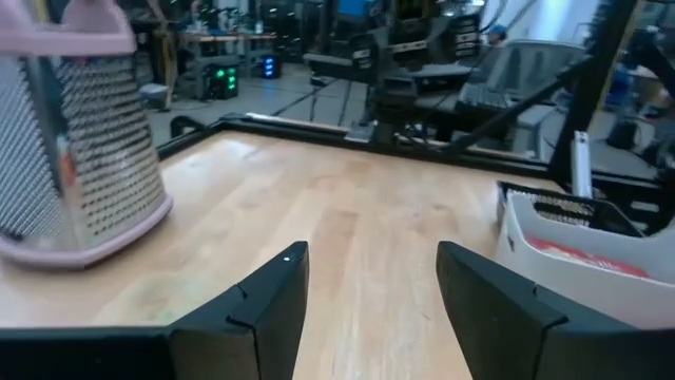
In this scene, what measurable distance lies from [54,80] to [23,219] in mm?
126

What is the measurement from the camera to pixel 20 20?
9.55 inches

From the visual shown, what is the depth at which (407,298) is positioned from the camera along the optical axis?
335 mm

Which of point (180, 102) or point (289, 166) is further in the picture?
point (180, 102)

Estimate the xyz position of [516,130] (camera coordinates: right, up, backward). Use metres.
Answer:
(0.440, 0.158, -0.850)

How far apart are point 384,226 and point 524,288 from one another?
0.39m

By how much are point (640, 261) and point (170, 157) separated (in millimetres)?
679

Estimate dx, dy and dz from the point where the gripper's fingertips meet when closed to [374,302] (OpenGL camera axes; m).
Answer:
(0.023, -0.084, -0.216)

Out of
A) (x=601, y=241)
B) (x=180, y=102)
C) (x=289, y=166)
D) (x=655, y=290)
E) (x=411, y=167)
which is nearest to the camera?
(x=655, y=290)

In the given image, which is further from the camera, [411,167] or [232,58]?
[232,58]

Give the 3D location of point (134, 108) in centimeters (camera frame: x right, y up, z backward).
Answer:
(-20.7, 8.6, -34.0)

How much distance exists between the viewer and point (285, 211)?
46.6 cm

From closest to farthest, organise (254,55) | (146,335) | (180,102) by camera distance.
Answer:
(146,335), (180,102), (254,55)

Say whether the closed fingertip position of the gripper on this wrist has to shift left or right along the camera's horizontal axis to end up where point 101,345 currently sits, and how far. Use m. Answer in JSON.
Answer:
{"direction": "left", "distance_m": 0.035}

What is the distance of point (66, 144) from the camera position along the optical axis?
0.915 ft

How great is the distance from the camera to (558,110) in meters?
0.68

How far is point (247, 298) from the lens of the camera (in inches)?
2.69

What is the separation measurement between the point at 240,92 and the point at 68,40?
509.4cm

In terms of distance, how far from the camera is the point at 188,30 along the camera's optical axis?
4369 millimetres

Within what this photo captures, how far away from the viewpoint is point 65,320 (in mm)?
268

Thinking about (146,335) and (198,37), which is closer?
(146,335)

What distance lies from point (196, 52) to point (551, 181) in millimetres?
4814

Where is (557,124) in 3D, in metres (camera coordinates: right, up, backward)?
(0.437, 0.140, -0.682)

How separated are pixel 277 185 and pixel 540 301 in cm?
49.2

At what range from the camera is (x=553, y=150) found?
682 mm

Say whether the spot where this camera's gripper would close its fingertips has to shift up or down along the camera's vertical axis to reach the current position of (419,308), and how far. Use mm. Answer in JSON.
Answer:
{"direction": "down", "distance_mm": 90}

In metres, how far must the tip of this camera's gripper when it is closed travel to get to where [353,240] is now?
0.31
